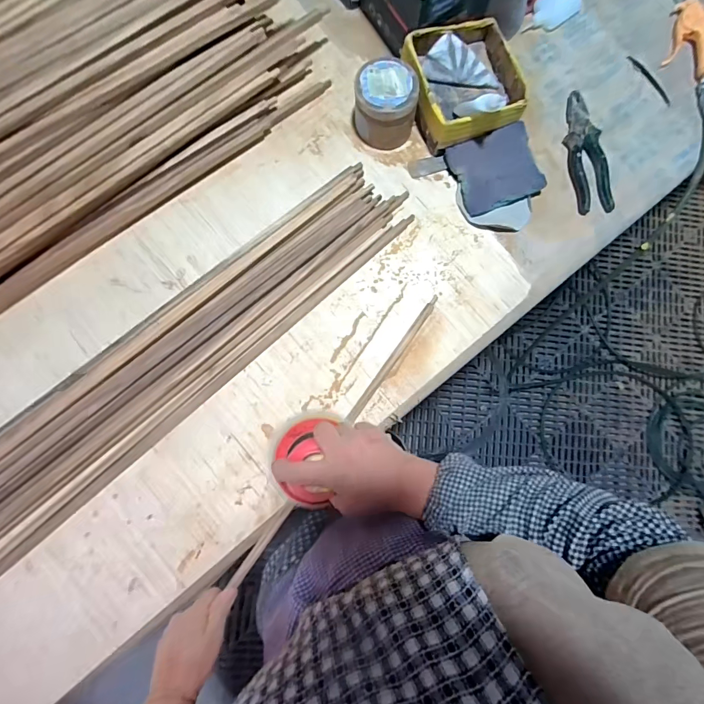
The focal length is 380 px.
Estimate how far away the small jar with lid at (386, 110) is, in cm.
52.0
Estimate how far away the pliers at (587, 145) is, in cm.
58.1
